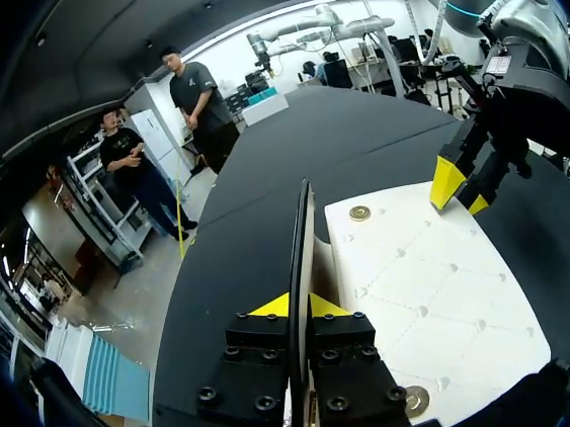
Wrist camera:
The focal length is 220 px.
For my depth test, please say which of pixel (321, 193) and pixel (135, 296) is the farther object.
Pixel (135, 296).
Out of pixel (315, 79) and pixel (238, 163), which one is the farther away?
Pixel (315, 79).
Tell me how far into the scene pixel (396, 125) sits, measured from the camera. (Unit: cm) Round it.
45 cm.
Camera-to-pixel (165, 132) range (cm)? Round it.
453 cm.
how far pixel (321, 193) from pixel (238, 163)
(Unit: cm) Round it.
48 cm.
